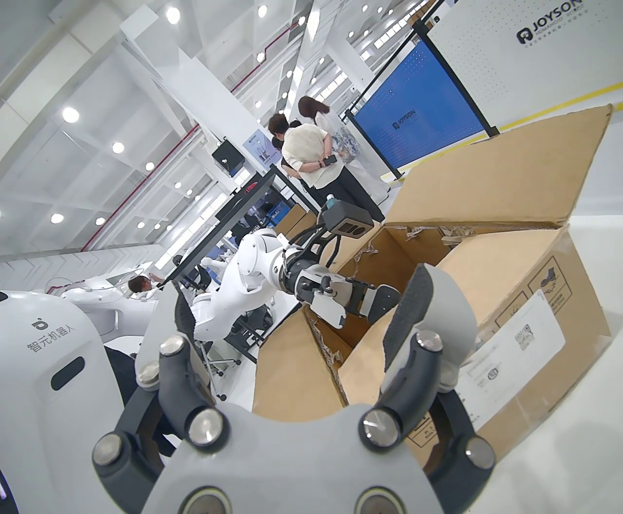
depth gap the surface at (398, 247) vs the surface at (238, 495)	17.2 in.
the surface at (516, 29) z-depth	52.7 in.
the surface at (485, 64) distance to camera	65.0 in.
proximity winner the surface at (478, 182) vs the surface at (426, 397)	The surface at (426, 397).
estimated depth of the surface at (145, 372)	2.8 in.
